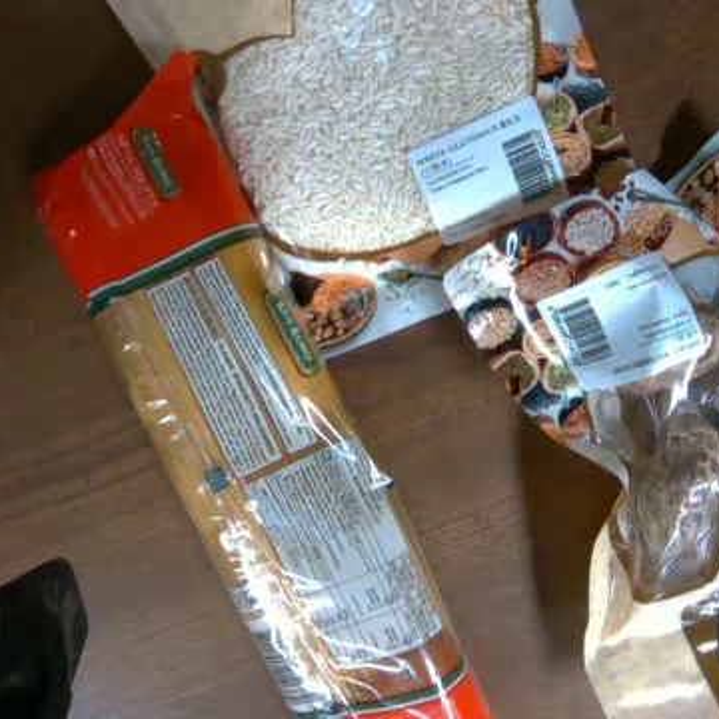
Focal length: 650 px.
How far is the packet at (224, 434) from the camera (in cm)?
24.8
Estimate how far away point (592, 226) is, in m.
0.222
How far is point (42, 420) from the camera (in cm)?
28.3
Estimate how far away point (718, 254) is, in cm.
22.9
